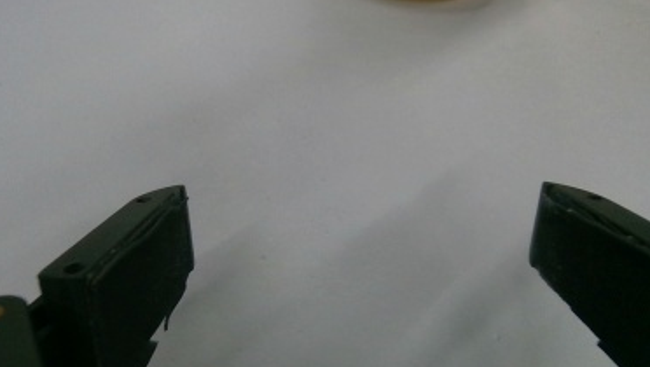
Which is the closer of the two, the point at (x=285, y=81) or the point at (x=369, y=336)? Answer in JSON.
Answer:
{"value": "point at (x=369, y=336)"}
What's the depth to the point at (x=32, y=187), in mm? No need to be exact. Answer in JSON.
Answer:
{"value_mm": 122}
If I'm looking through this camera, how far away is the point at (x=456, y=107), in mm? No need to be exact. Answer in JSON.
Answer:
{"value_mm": 150}
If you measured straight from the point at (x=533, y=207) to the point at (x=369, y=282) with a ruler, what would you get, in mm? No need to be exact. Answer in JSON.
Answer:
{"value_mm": 65}
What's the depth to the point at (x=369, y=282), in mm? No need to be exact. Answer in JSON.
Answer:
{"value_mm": 116}
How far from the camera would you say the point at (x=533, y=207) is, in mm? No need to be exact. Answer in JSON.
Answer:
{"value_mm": 131}
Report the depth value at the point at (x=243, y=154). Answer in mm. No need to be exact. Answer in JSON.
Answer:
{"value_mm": 133}
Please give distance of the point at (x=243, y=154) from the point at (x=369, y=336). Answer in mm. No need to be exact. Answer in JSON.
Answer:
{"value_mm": 72}
